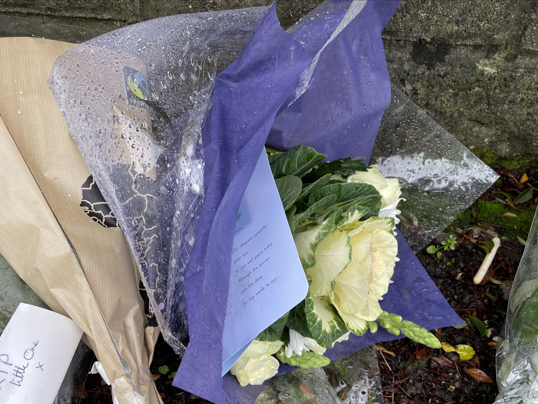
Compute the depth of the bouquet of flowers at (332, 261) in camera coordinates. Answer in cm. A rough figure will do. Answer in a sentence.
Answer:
The bouquet of flowers at (332, 261) lies at roughly 48 centimeters from the camera.
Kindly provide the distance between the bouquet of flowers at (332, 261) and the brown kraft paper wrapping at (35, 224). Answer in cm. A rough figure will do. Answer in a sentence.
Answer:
The distance separating the bouquet of flowers at (332, 261) and the brown kraft paper wrapping at (35, 224) is roughly 25 centimeters.
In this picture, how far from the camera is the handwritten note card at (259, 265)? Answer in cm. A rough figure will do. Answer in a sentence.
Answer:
Relative to the camera, the handwritten note card at (259, 265) sits at a depth of 47 centimeters.
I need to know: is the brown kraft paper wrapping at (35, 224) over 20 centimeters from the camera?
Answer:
Yes
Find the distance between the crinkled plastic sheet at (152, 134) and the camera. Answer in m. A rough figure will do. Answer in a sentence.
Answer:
The depth of the crinkled plastic sheet at (152, 134) is 0.51 meters.
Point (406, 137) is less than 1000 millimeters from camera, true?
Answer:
Yes
